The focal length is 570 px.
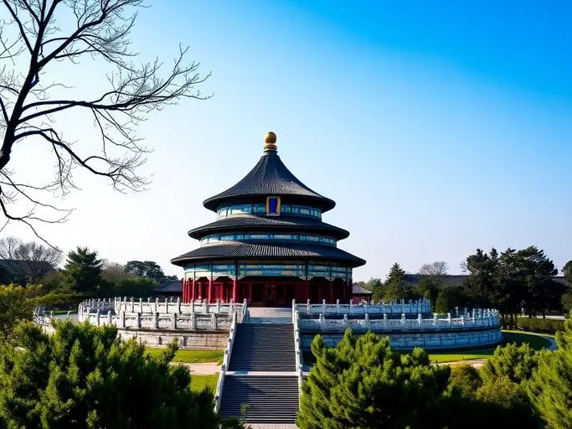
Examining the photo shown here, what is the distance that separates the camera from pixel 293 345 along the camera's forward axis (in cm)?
2569

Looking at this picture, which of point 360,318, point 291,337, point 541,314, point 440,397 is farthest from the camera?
point 541,314

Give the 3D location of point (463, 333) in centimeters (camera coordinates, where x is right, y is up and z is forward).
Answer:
(1017, -683, 3353)

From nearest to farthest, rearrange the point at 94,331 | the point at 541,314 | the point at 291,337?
the point at 94,331 < the point at 291,337 < the point at 541,314

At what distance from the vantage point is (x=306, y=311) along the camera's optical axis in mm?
31111

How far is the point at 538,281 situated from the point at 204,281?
37.9m

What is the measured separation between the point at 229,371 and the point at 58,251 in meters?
15.4

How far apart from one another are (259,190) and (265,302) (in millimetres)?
9107

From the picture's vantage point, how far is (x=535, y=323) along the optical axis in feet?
177

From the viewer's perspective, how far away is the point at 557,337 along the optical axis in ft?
51.1

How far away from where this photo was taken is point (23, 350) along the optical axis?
8.54 m

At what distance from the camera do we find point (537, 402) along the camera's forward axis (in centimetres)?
1509

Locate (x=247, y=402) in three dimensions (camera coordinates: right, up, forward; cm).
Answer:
(-135, -655, 1964)

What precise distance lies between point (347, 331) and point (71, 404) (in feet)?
28.0

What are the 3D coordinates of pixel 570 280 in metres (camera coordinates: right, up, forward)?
(37.16, -8.63, 77.46)

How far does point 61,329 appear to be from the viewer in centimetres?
799

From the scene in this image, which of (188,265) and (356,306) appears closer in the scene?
(356,306)

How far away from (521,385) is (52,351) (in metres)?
14.6

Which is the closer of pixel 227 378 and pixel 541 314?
pixel 227 378

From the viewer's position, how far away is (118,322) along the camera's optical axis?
30.1 meters

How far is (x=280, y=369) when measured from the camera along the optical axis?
914 inches

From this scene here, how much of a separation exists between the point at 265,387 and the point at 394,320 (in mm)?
11553

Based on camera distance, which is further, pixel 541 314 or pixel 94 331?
pixel 541 314
